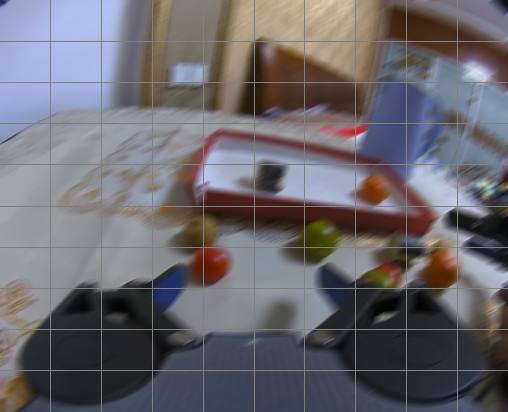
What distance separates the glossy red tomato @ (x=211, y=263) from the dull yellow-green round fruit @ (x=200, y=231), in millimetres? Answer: approx. 34 mm
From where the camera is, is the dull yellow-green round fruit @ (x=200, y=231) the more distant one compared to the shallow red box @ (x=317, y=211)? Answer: no
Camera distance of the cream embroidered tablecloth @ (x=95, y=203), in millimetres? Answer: approx. 219 mm
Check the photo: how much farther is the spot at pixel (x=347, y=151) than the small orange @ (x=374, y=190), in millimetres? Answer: approx. 251 mm
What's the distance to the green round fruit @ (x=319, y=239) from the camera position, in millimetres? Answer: approx. 202 mm
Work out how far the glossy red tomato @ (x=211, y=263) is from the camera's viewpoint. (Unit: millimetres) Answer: approx. 162 mm
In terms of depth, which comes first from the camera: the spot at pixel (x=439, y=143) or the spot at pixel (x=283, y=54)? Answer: the spot at pixel (x=283, y=54)
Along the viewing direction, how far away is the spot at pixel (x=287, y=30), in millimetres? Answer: approx. 1195 mm
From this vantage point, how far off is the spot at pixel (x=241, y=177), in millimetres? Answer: approx. 320 mm
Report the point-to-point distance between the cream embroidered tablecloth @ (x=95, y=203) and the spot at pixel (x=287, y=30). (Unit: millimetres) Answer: approx. 1564 mm
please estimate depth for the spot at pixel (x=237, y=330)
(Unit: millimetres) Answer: approx. 140 mm
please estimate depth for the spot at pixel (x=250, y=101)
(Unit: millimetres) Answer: approx. 1253 mm
